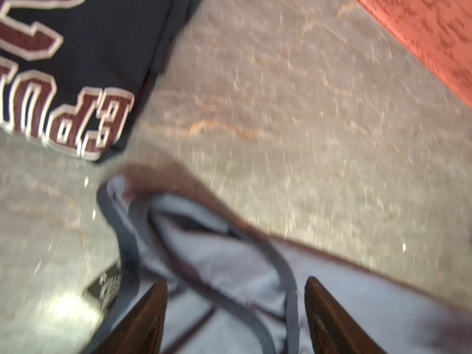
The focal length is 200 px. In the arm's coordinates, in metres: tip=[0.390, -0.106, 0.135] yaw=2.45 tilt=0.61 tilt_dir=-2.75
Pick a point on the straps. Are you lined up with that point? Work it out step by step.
Straps: at (289, 276)
Going straight down, the gripper lands at: (198, 234)
Gap right in the picture ≈ 0.107 m
Gap up in the picture ≈ -0.052 m
Picture right, in the arm's axes = (cos(yaw), sin(yaw)) = (cos(2.45), sin(2.45)) = (-0.770, 0.638)
Picture up, in the arm's axes = (-sin(yaw), cos(yaw)) = (-0.638, -0.770)
Move = gap right · picture right + gap up · picture up = 0.107 · (-0.770, 0.638) + (-0.052) · (-0.638, -0.770) = (-0.049, 0.108) m
Goal = tip + move = (0.390, -0.106) + (-0.049, 0.108) = (0.341, 0.002) m
Length of the move = √((-0.049)² + 0.108²) = 0.119 m
Lined up (within 0.02 m)? 0.119 ≥ 0.02, so no
